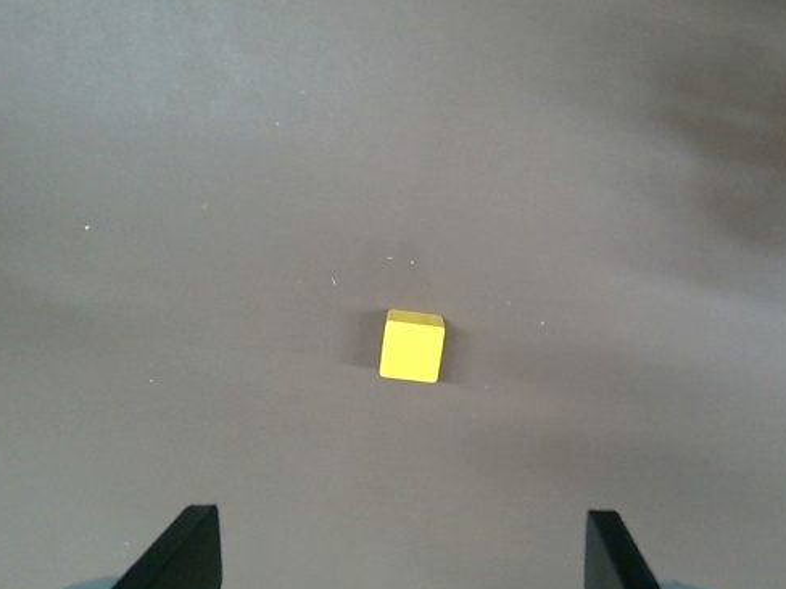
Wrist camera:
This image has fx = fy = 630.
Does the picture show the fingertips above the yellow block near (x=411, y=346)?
No.
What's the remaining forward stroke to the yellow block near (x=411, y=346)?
36.5 centimetres.
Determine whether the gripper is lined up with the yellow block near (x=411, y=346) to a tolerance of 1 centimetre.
No.
